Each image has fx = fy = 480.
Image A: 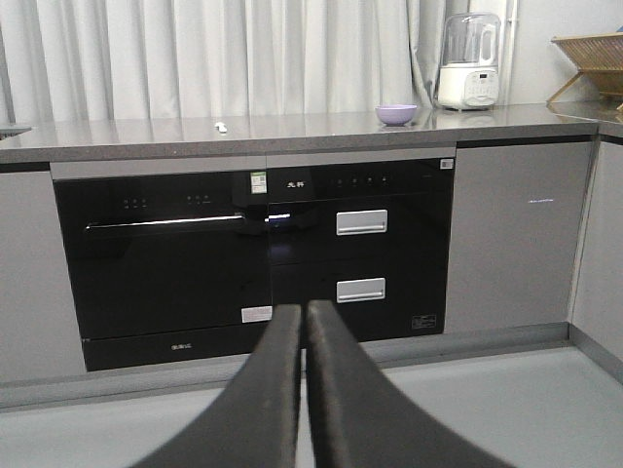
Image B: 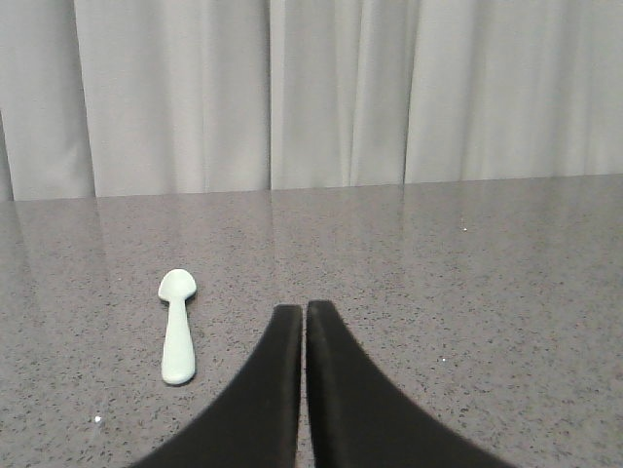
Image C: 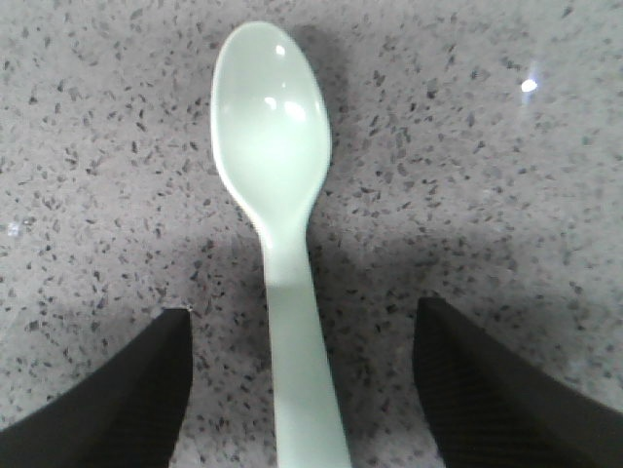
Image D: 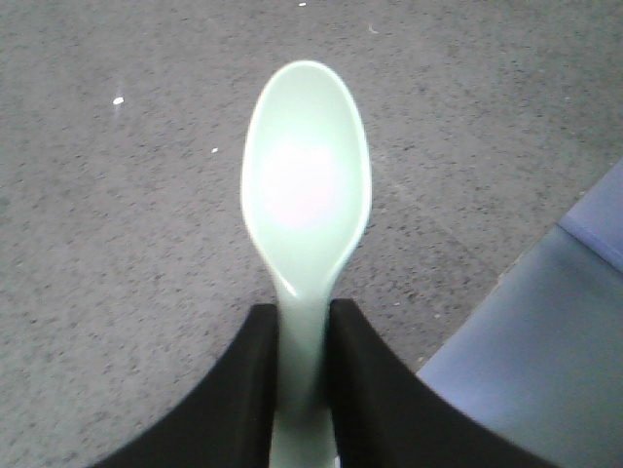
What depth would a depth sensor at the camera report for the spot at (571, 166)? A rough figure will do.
Somewhere near 38 centimetres.
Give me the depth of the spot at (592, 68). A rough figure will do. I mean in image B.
That's 82 centimetres.
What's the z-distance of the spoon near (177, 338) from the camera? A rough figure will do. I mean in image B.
Depth: 35 centimetres.
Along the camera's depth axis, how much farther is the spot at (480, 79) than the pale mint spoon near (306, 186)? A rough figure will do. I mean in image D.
Estimated 29 centimetres.
